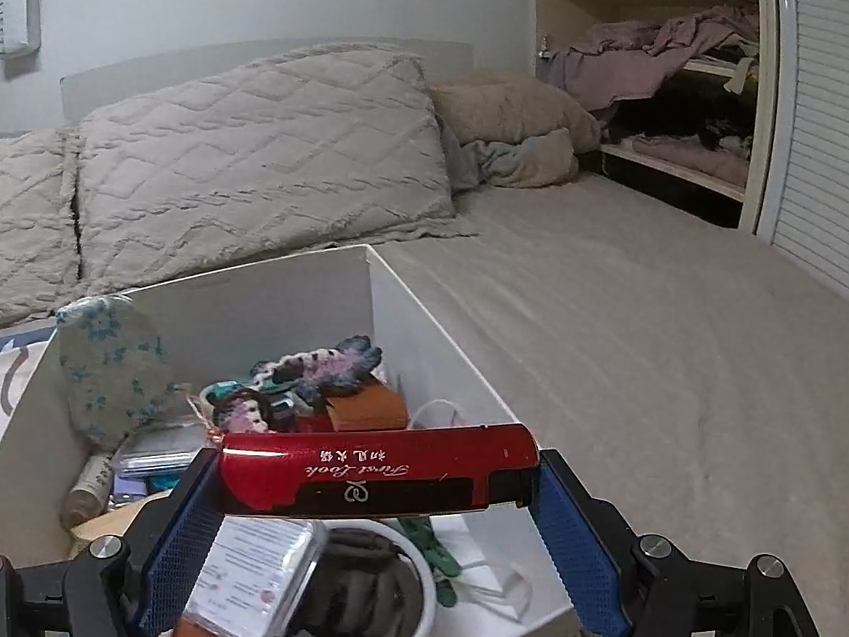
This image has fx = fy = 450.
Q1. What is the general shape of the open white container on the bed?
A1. A rectangular box

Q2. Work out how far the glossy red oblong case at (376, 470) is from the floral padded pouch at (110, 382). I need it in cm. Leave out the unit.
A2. 26.4

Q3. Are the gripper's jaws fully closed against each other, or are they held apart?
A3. Held apart, around an object

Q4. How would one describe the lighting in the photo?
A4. Fairly dim indoor lighting

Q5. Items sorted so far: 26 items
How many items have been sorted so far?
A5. 26 items

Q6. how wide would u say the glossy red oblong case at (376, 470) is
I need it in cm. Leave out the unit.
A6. 2.1

